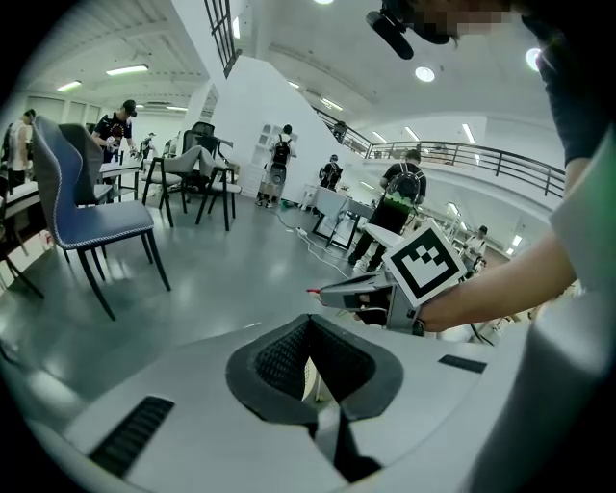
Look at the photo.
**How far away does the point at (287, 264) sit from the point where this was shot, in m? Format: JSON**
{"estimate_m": 1.401}

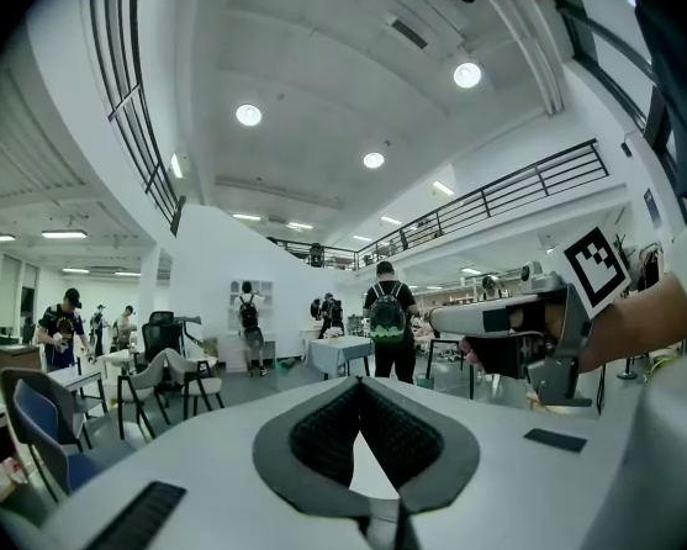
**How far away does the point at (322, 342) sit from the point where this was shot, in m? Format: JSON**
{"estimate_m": 2.362}

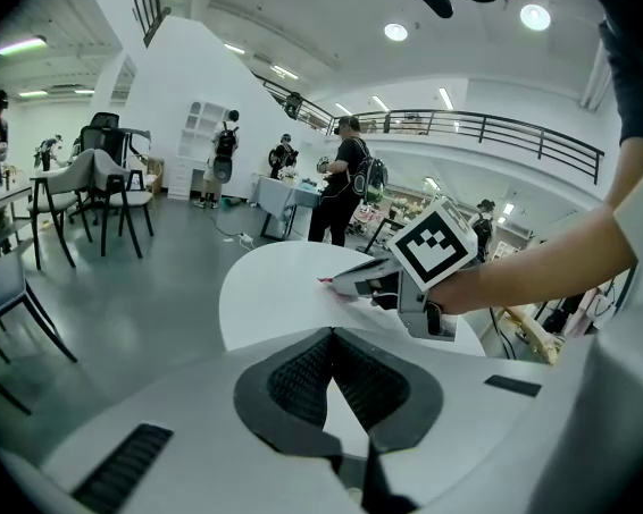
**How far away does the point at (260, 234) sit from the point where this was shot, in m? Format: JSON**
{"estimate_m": 2.262}

